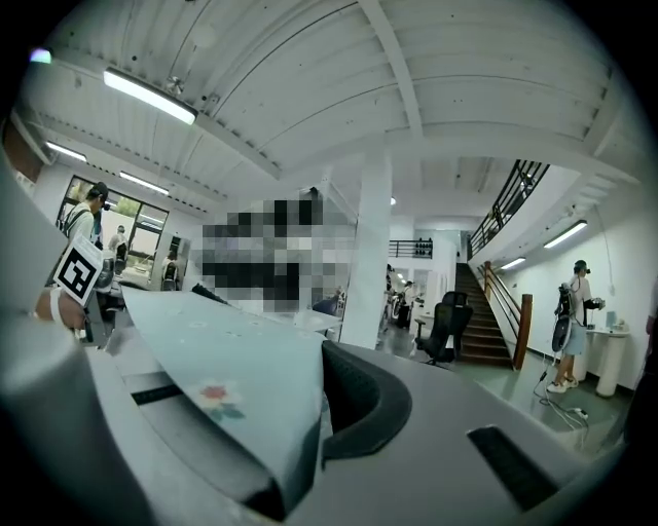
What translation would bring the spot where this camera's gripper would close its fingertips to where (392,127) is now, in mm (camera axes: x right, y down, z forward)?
(655, -1407, 1063)

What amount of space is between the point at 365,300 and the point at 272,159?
2144 mm

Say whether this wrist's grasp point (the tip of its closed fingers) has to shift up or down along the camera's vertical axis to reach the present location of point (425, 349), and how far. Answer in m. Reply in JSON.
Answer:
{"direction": "down", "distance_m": 0.959}

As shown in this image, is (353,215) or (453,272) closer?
(353,215)

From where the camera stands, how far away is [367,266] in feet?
3.685

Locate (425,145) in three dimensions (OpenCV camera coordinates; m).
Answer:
(0.871, -1.060, 1.036)

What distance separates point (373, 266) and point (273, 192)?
2058 millimetres

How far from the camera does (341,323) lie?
1.136 meters

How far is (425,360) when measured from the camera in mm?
1875

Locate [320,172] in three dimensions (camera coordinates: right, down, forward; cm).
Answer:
(-7.2, -112.5, 171.3)

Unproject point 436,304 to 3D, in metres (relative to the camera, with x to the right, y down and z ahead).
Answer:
(1.229, 0.439, 1.503)

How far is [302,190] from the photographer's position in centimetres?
94.0

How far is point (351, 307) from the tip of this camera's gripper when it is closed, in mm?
1043

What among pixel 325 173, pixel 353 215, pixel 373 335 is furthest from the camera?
pixel 353 215

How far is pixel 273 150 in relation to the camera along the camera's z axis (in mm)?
1693

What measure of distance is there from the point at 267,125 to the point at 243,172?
3.628 ft

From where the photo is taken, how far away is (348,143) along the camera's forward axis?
1.454 meters

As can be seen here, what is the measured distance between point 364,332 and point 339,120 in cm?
192.6

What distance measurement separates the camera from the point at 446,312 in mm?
1430

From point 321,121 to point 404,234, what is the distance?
546.1 centimetres

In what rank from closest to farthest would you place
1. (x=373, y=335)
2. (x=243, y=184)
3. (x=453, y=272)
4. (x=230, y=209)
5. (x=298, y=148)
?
(x=373, y=335), (x=298, y=148), (x=453, y=272), (x=243, y=184), (x=230, y=209)

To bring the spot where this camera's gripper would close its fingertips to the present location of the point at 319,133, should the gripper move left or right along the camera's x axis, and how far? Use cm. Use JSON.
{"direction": "left", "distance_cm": 6.9}

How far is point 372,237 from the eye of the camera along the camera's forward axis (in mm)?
1148

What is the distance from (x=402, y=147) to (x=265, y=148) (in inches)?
63.95

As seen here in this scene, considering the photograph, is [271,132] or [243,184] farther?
[243,184]

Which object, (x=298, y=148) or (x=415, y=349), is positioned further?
(x=415, y=349)

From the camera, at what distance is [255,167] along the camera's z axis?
1.778 metres
